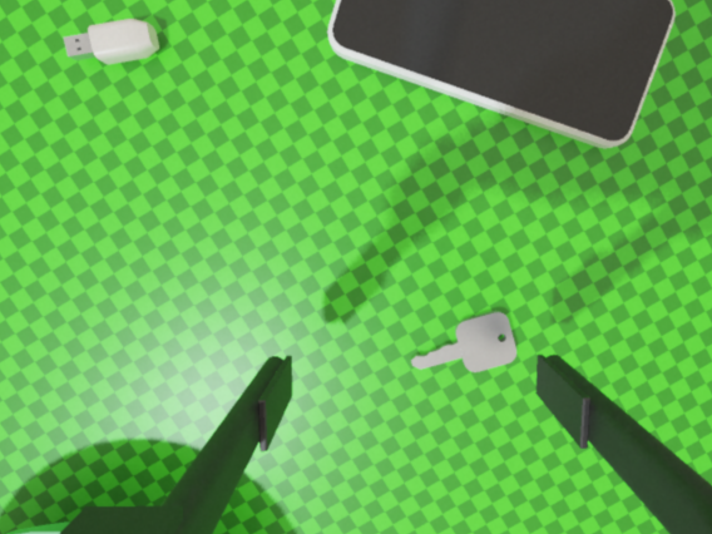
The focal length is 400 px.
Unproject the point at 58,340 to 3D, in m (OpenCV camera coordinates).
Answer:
(-0.141, 0.034, 0.202)

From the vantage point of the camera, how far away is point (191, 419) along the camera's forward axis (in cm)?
20.3

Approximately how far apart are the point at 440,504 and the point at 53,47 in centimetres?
28.1

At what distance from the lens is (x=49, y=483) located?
213 millimetres

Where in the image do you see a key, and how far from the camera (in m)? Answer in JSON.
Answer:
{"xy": [475, 344], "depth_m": 0.185}

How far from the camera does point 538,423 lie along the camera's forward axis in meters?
0.192

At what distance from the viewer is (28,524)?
21.6 cm

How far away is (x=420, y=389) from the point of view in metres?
0.194

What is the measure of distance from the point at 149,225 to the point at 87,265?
0.036 m

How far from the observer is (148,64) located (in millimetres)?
182

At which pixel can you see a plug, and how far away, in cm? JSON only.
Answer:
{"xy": [114, 41], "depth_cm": 17.2}

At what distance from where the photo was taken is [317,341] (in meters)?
0.194

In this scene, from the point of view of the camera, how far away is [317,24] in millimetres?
175

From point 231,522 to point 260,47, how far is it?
0.229 m

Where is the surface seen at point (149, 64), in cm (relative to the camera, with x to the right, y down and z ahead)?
(-9.2, -9.2, 18.2)

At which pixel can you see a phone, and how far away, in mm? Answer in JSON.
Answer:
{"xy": [500, 24], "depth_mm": 161}

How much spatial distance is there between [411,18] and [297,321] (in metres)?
0.145
